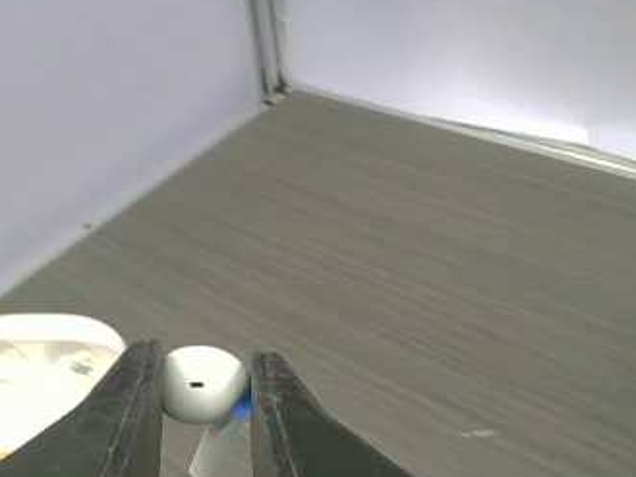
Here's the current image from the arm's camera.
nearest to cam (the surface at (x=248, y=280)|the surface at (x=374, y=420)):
the surface at (x=374, y=420)
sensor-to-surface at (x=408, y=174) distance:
0.767 meters
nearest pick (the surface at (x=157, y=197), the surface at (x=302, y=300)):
the surface at (x=302, y=300)
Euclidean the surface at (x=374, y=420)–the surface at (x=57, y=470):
0.466 meters
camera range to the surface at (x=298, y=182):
0.773 meters
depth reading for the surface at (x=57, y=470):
0.082 meters
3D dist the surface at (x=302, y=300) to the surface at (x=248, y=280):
0.055 meters
